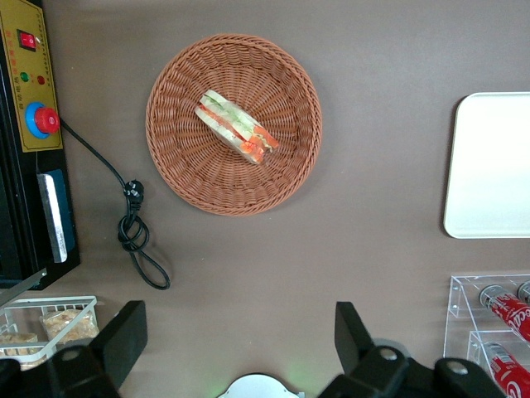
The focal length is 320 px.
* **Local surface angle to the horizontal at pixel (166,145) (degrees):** 57°
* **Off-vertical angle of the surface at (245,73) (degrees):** 87°
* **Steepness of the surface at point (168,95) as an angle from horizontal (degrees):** 61°
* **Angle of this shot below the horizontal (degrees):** 77°
